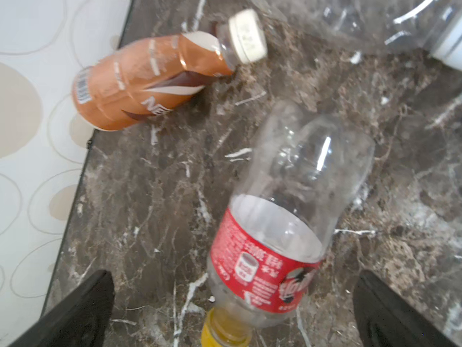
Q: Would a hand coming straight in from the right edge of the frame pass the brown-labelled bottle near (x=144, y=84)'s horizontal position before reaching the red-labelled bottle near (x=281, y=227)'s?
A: No.
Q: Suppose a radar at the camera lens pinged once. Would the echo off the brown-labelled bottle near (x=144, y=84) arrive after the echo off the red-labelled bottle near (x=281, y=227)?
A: Yes.
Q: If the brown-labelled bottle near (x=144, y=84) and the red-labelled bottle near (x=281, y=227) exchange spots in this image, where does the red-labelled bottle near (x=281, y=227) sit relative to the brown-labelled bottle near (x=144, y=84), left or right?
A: Left.
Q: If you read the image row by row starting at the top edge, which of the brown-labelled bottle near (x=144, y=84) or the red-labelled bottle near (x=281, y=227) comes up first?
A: The brown-labelled bottle.
